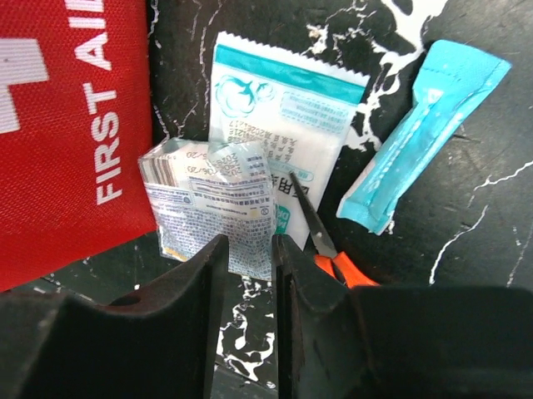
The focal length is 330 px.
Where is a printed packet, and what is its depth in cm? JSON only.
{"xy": [286, 100], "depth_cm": 13.0}
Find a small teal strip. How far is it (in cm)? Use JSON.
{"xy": [319, 83], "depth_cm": 12.3}
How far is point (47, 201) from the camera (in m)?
0.115
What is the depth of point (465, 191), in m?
0.125
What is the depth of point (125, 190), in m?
0.144
